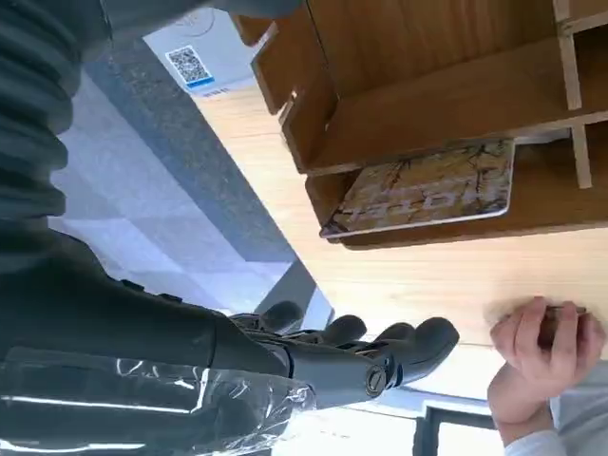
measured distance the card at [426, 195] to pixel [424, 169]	21 millimetres
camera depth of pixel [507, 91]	144 millimetres
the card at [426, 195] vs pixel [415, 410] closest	the card at [426, 195]
